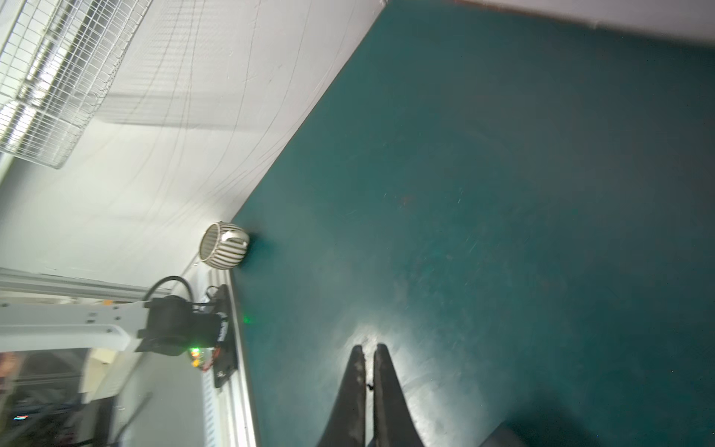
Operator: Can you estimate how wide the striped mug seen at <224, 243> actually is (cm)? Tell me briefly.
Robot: The estimated width of the striped mug seen at <224, 243> is 11.4cm.
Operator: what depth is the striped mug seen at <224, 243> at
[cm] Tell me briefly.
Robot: The camera is separated from the striped mug seen at <224, 243> by 56.5cm.
